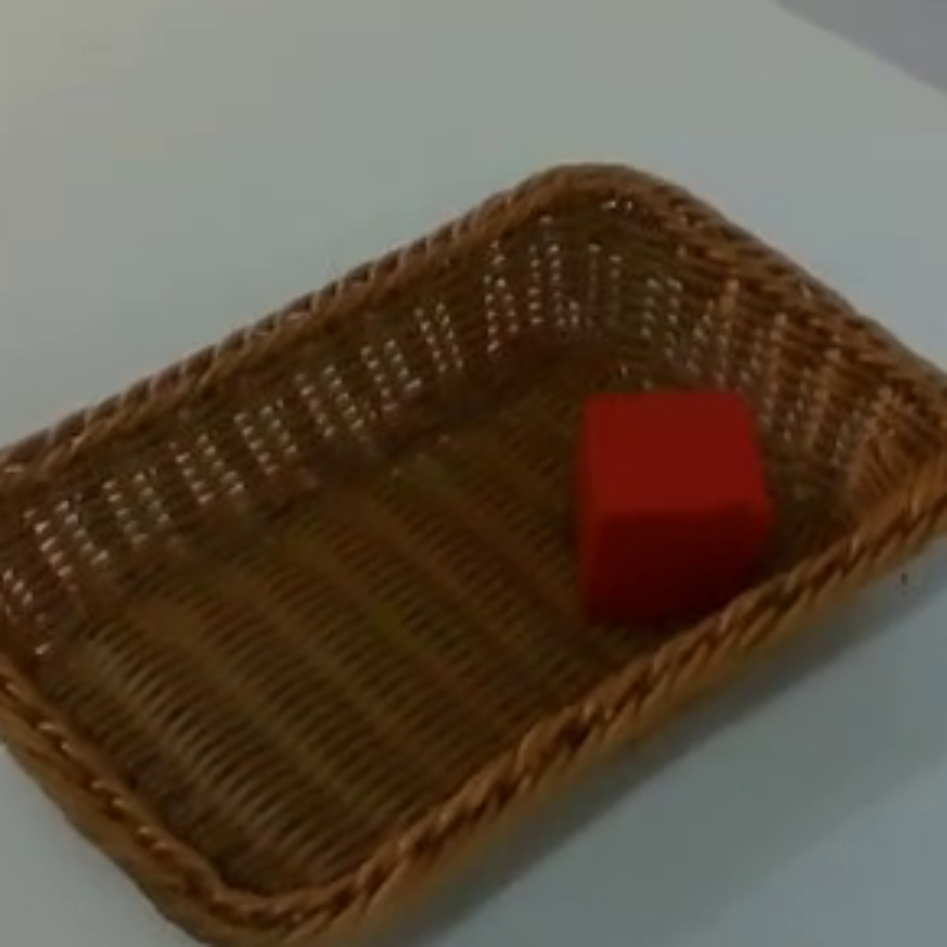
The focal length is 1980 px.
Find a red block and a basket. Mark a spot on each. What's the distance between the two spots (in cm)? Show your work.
Red block: at (675, 502), depth ~ 56.0 cm
Basket: at (255, 606), depth ~ 61.2 cm
Difference across the image ~ 12.4 cm
Depth difference = 61.2 - 56.0 = 5.2 cm
Distance = sqrt(difference across the image**2 + depth difference**2) = sqrt(12.4**2 + 5.2**2) = 13.4 cm
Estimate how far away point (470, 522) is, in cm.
63.3
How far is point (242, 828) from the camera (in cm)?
56.1
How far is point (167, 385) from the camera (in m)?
0.597
